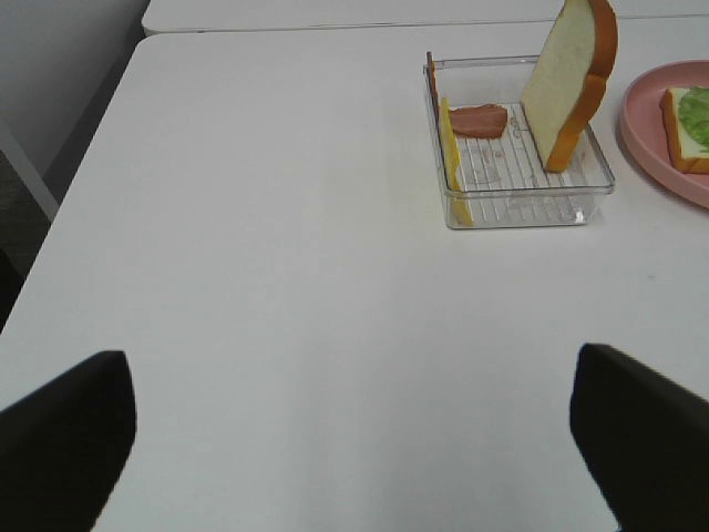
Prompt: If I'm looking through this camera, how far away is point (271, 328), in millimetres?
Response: 411 millimetres or so.

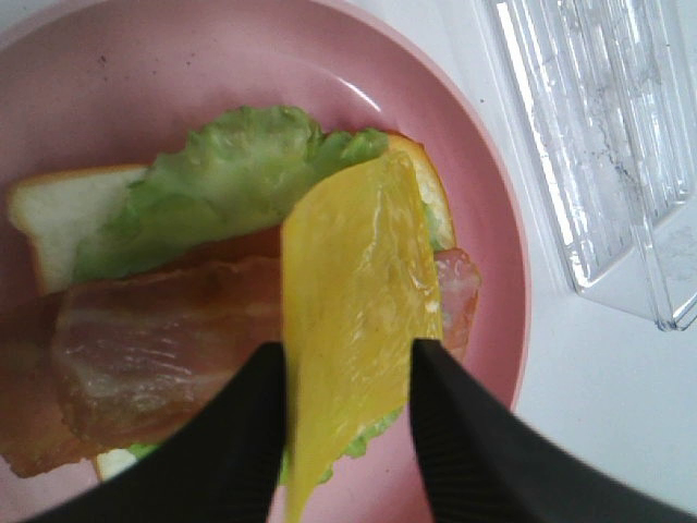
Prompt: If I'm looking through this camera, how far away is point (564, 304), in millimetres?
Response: 273 millimetres or so.

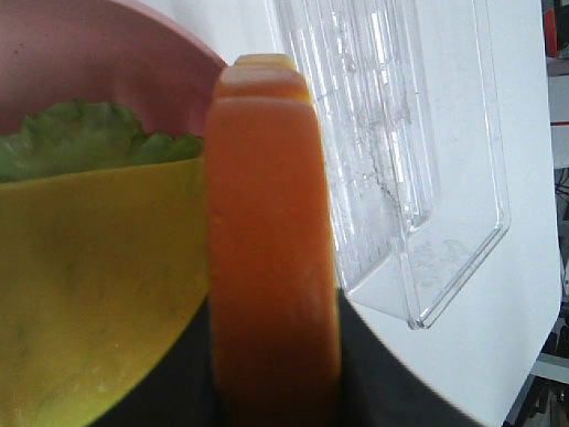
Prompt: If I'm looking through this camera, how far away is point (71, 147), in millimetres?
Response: 155 millimetres or so.

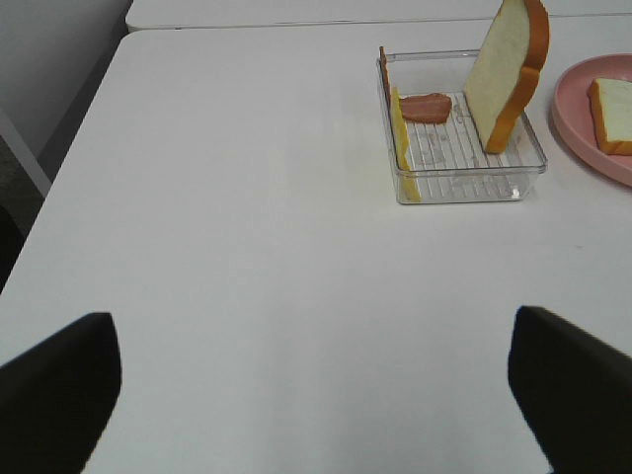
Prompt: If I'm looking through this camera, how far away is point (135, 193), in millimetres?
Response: 489 millimetres or so.

